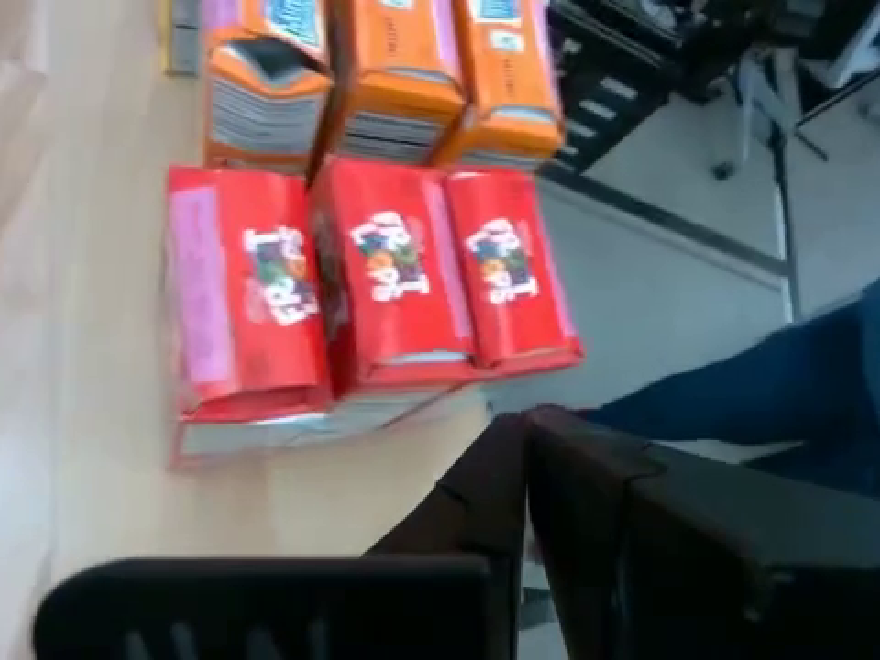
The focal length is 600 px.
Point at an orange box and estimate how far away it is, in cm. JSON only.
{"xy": [398, 103], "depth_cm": 20.8}
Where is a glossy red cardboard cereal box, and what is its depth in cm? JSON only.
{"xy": [239, 250], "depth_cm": 16.3}
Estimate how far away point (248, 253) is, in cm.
16.4
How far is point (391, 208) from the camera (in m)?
0.182
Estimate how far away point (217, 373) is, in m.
0.154
